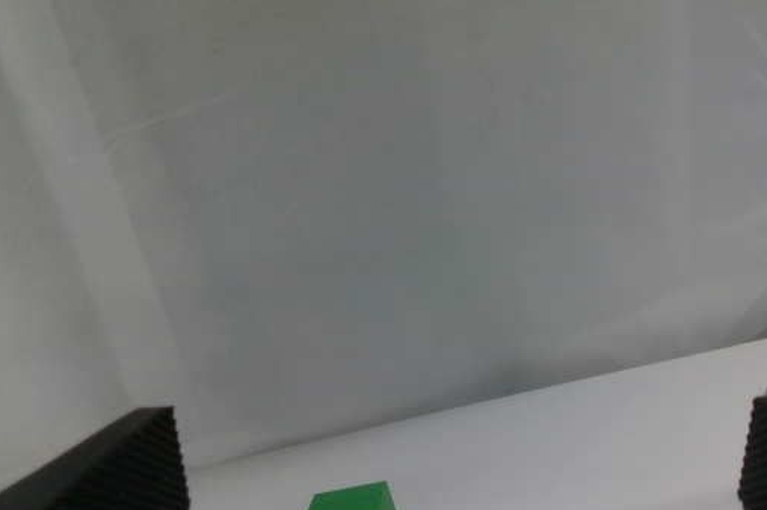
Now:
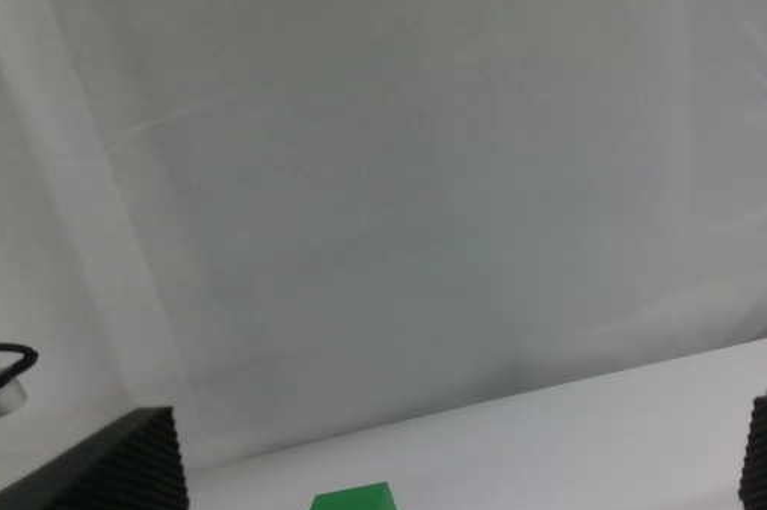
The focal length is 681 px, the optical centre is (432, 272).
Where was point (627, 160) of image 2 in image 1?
[627, 160]
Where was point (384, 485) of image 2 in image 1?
[383, 484]
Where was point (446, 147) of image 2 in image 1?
[446, 146]
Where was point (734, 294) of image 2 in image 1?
[733, 295]
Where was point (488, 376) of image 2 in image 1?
[487, 376]
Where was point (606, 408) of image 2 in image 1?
[605, 408]
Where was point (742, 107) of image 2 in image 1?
[741, 108]
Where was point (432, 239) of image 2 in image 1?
[432, 238]
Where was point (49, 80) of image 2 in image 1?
[49, 79]
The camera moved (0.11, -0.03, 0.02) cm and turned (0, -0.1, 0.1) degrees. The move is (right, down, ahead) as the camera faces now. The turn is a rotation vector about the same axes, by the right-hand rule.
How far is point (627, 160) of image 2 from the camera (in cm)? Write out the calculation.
In image 1: (627, 160)
Lens distortion: small
Corrected for the turn = (627, 160) rotated by (0, 0.1, -0.1) degrees = (628, 160)
Shift in x = 628 − 627 = 1 px, too small to triangulate
Estimated depth ≈ 57.3 cm
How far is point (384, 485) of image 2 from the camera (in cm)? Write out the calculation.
In image 1: (383, 484)
Lens distortion: small
Corrected for the turn = (383, 484) rotated by (0, 0.1, -0.1) degrees = (385, 484)
Shift in x = 385 − 384 = 1 px, too small to triangulate
Estimated depth ≈ 43.5 cm
